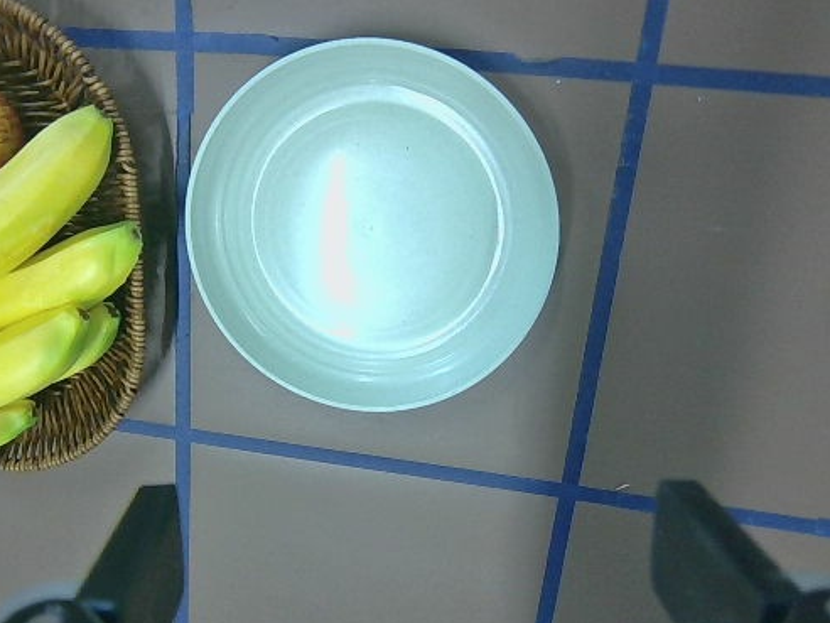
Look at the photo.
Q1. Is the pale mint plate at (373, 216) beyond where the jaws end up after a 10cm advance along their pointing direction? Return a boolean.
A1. True

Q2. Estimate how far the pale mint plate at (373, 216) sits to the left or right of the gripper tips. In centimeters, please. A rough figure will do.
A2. 1 to the left

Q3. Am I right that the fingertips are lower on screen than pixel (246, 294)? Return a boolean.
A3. True

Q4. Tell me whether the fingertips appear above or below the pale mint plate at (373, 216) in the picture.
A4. Below

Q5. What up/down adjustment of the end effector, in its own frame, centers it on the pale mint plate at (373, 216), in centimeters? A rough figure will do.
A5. 3 up

